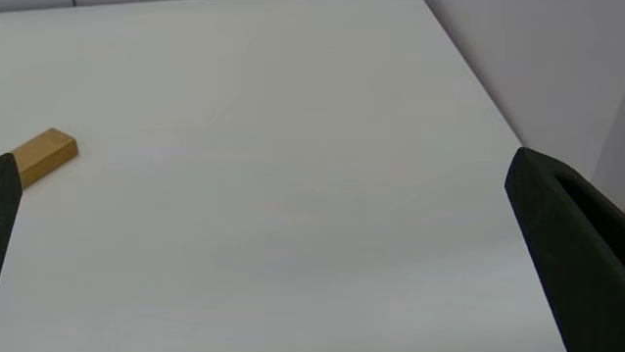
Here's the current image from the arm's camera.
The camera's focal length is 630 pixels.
distance camera the spot at (246, 221)
Tell me briefly. -> It's 409 millimetres away.
How far away from the viewer does the spot at (347, 337) sit? Tell me briefly. -> That's 339 millimetres.
What distance is the spot at (288, 68) from the camera at? Tell me briefly. -> Depth: 573 millimetres.
